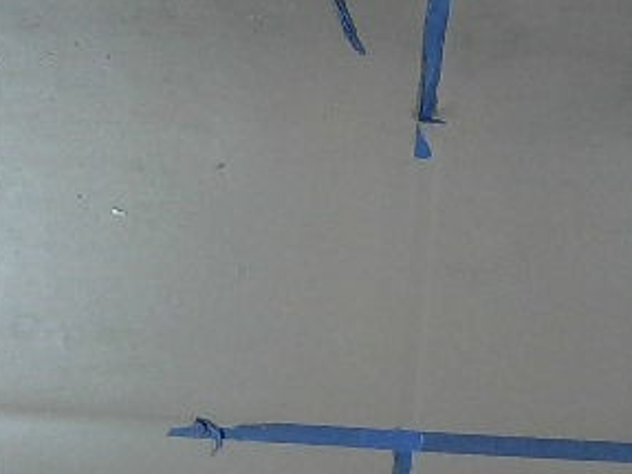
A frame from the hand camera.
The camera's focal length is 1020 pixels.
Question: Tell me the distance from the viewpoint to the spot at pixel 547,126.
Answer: About 0.469 m.

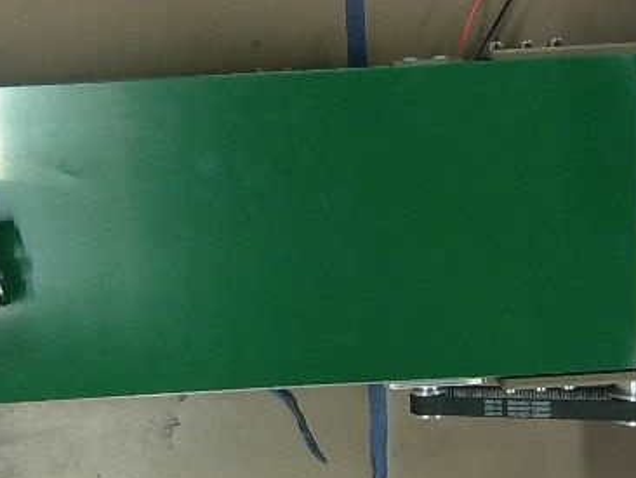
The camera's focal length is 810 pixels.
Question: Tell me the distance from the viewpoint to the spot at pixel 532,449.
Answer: About 0.459 m.

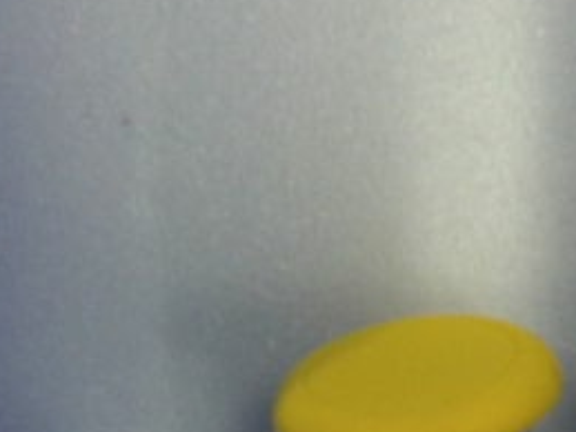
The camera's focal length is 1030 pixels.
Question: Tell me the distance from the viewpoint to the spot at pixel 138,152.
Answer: About 0.157 m.

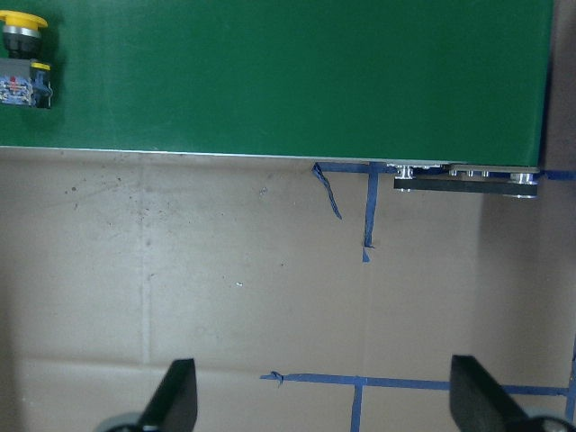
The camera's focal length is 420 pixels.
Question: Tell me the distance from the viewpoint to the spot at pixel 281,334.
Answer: About 0.474 m.

